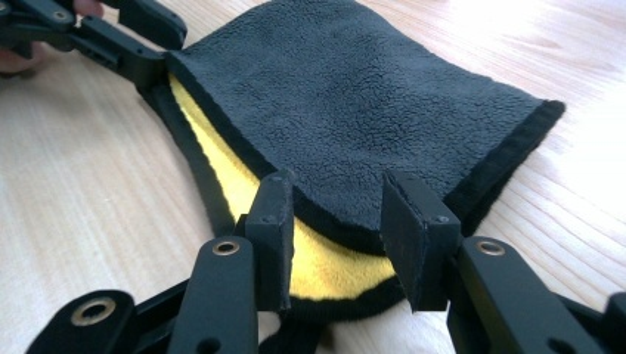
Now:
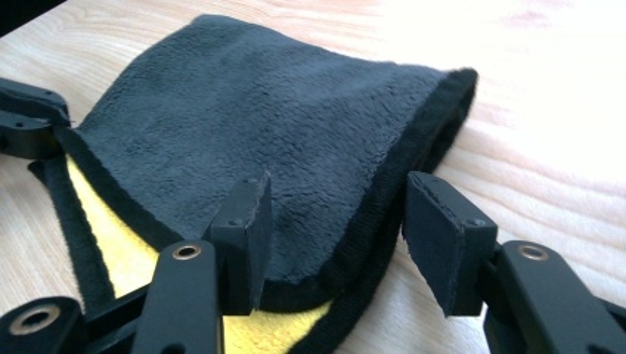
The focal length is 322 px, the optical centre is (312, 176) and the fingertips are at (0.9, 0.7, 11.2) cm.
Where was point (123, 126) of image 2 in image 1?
[227, 65]
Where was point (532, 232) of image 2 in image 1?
[574, 246]
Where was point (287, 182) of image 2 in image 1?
[389, 156]
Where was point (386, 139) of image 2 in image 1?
[485, 142]
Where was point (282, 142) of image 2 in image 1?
[390, 121]
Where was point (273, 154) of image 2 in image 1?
[380, 129]
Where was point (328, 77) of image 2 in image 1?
[434, 76]
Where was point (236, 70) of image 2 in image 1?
[348, 45]
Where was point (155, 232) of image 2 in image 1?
[264, 169]
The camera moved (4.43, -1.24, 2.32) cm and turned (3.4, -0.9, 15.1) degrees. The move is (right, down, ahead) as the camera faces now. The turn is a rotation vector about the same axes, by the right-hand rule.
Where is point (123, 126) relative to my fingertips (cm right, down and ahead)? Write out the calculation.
Same point in image 1: (227, 65)
Lens distortion: small
Without the rotation = (227, 65) rotated by (-3.4, 0.9, -15.1) degrees = (211, 111)
Disparity in x = 211 - 123 = 88 px
Pixels from centre = 211 - 312 = -101 px
Depth = (focal length * move right - pixels from centre * move ahead) / disparity = (322 * 4.43 - (-101) * 2.32) / 88 = (1426.46 - (-234.32)) / 88 = 1660.78 / 88 = 18.9 cm
Right of the camera = (x - centre x) * depth / focal length = (123 - 312) * 18.9 / 322 = -11.1 cm
Down from the camera = (y - centre y) * depth / focal length = (126 - 176) * 18.9 / 322 = -2.9 cm
Offset = (right, down, depth) - fingertips = (-11.1, -2.9, 18.9) - (0.9, 0.7, 11.2) = (-12.0, -3.6, 7.7) cm
Would closing now pinch that exact spot? no
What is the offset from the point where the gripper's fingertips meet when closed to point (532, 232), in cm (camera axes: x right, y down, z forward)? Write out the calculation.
Same point in image 1: (574, 246)
Lens distortion: small
Without the rotation = (574, 246) rotated by (-3.4, 0.9, -15.1) degrees = (597, 194)
Disparity in x = 597 - 532 = 65 px
Pixels from centre = 597 - 312 = 285 px
Depth = (focal length * move right - pixels from centre * move ahead) / disparity = (322 * 4.43 - 285 * 2.32) / 65 = (1426.46 - 661.2) / 65 = 765.26 / 65 = 11.8 cm
Right of the camera = (x - centre x) * depth / focal length = (532 - 312) * 11.8 / 322 = 8.1 cm
Down from the camera = (y - centre y) * depth / focal length = (232 - 176) * 11.8 / 322 = 2.1 cm
Offset = (right, down, depth) - fingertips = (8.1, 2.1, 11.8) - (0.9, 0.7, 11.2) = (7.2, 1.4, 0.6) cm
Would closing now pinch that exact spot? no
